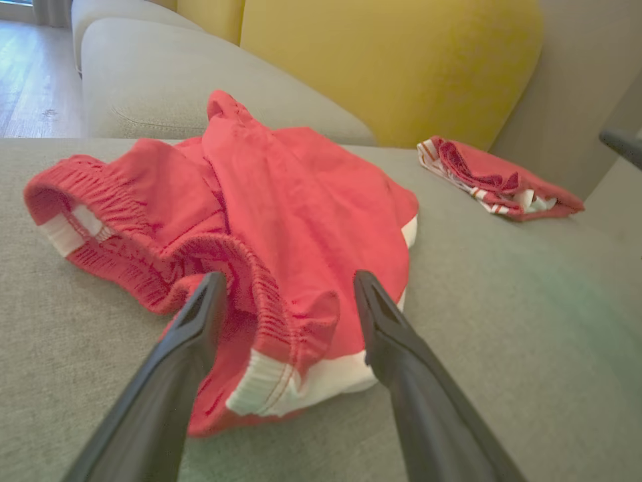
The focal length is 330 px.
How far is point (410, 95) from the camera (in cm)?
70.7
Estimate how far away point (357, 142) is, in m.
0.698
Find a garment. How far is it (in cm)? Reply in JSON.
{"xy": [515, 195], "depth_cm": 36.9}
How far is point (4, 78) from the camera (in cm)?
143.1
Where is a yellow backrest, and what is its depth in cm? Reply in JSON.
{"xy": [422, 62], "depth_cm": 67.2}
